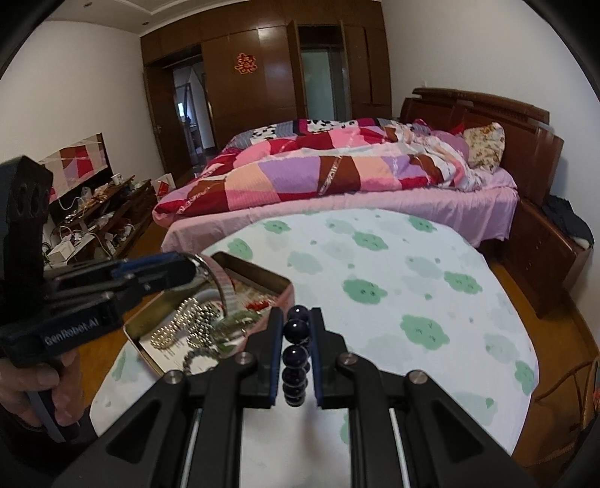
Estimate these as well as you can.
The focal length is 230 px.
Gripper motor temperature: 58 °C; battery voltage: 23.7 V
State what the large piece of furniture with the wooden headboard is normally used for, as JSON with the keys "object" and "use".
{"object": "bed", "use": "sleeping and resting"}
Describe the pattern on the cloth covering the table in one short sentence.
The white cloth has green and pale grey cloud-like shapes scattered over it.
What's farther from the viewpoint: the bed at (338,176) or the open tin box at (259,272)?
the bed
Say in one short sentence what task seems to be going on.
Handheld grippers seem to be handling jewellery, with one holding a string of dark beads near an open box of trinkets.
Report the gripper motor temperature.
58 °C
